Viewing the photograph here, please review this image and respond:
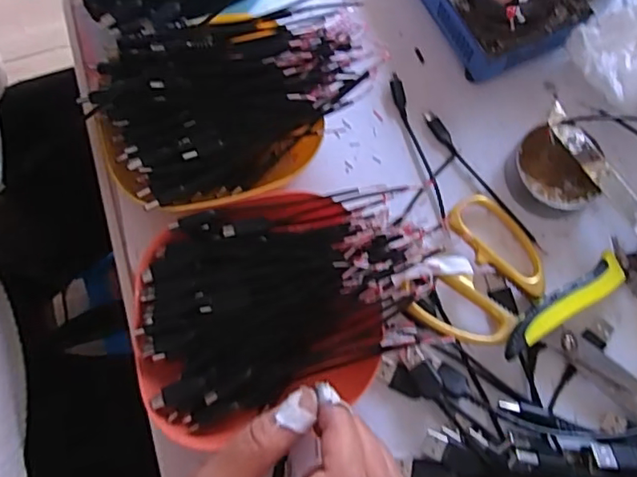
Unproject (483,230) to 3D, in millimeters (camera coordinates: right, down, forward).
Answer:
(116, -7, 378)

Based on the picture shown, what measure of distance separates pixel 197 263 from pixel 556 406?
0.234m

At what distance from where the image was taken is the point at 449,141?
390 millimetres

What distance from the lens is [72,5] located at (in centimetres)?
38.6

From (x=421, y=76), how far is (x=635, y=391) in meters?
0.256

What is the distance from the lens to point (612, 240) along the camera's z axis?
364mm

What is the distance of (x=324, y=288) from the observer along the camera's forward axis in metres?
0.326

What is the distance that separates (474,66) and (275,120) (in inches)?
6.05

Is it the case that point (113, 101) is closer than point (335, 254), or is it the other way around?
point (335, 254)

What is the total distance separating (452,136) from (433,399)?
0.179 metres

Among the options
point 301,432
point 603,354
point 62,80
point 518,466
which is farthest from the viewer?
point 62,80

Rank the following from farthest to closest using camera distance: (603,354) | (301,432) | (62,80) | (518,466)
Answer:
(62,80) → (603,354) → (518,466) → (301,432)

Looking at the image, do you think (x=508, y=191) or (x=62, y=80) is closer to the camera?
(x=508, y=191)

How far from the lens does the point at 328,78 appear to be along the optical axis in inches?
14.19

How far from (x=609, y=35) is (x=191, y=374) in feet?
1.200

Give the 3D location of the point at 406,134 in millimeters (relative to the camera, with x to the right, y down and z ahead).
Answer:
(65, -77, 393)

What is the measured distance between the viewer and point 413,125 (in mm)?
393

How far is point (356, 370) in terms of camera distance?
32.4 centimetres

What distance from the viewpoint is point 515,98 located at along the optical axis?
0.398m

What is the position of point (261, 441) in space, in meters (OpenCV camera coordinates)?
(-0.024, 0.088, 0.266)

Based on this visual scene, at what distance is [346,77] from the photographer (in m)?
0.362

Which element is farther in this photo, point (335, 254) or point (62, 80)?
point (62, 80)

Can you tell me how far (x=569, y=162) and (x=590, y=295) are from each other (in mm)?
93
